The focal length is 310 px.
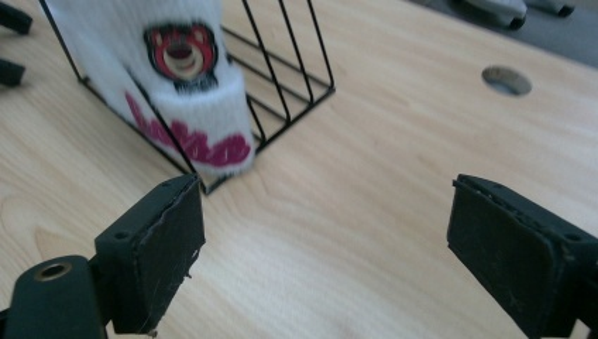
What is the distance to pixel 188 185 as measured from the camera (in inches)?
3.42

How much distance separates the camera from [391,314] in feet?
0.598

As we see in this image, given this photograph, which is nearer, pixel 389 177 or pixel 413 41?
pixel 389 177

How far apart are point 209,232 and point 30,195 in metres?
0.136

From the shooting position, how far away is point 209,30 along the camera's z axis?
0.167 metres

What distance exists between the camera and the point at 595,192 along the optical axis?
9.39 inches

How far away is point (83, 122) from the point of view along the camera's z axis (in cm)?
26.5

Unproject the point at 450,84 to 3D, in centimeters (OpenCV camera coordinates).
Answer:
(15.6, -8.7, 31.3)

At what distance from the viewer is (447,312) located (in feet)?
0.603

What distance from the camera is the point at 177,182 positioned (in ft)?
0.288

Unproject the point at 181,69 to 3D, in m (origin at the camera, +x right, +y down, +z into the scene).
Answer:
(-0.067, -0.057, 0.174)

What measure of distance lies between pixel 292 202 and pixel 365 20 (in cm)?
27.8

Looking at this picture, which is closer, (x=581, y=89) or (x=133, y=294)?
(x=133, y=294)

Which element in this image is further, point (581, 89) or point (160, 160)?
point (581, 89)

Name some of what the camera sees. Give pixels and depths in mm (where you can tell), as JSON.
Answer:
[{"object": "hat", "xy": [184, 92], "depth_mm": 182}, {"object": "rack", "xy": [282, 78]}]

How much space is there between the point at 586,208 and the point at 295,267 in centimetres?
22.4

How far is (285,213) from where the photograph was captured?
21.9 cm

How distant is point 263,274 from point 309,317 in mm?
38
